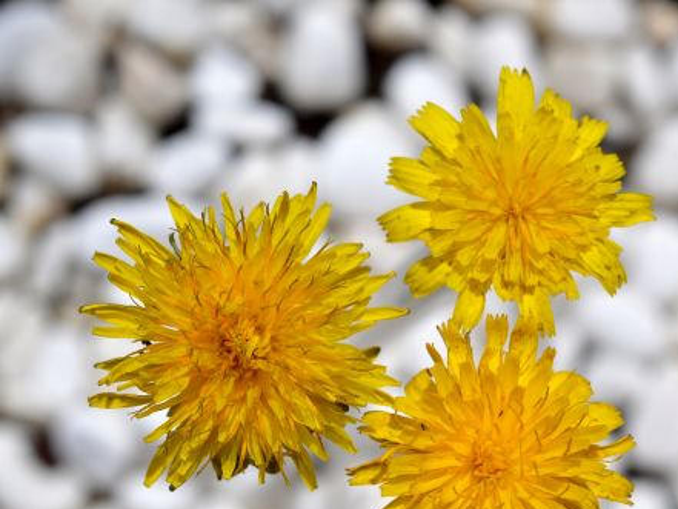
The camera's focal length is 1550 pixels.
estimated depth of the flower center at (245, 346): 17.7 cm
